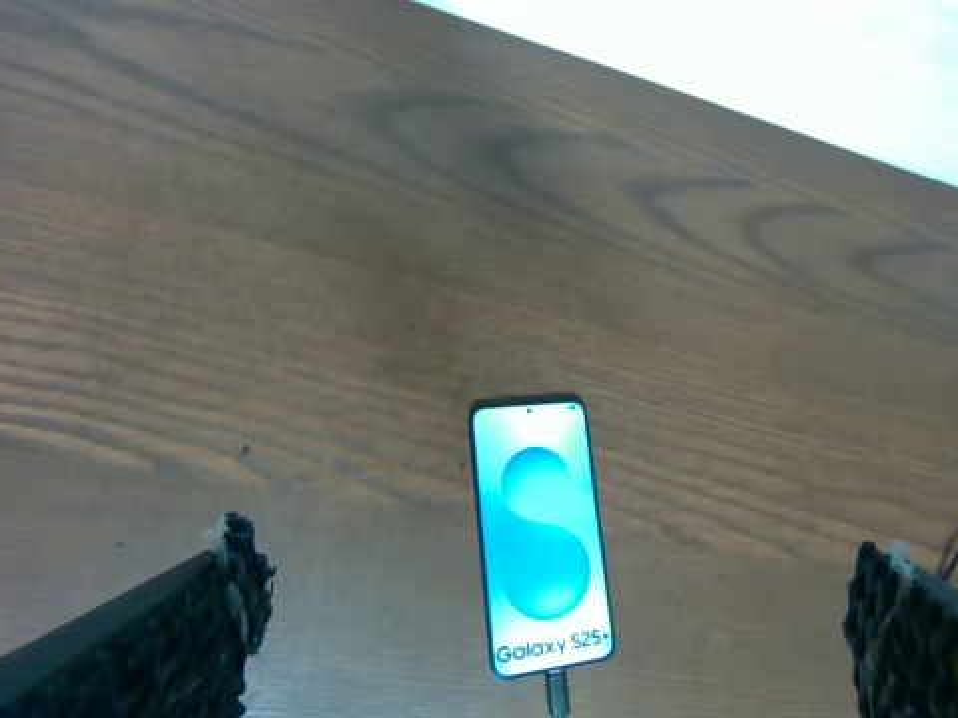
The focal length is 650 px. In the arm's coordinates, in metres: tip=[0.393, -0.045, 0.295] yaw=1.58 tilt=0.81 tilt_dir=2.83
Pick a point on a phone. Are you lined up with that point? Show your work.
Phone: at (547, 599)
Where the gripper would land if it went straight down: (393, 567)
Gap right in the image ≈ 0.090 m
Gap up in the image ≈ -0.018 m
Image right, in the arm's axes = (cos(yaw), sin(yaw)) = (cos(1.58), sin(1.58)) = (-0.009, 1.000)
Image up, in the arm's axes = (-sin(yaw), cos(yaw)) = (-1.000, -0.009)
Move = gap right × image right + gap up × image up = 0.090 × (-0.009, 1.000) + (-0.018) × (-1.000, -0.009) = (0.017, 0.090) m
Goal = tip + move = (0.393, -0.045) + (0.017, 0.090) = (0.410, 0.045) m
Distance to move = √(0.017² + 0.090²) = 0.092 m
Lined up (within 0.02 m)? 0.092 ≥ 0.02, so no
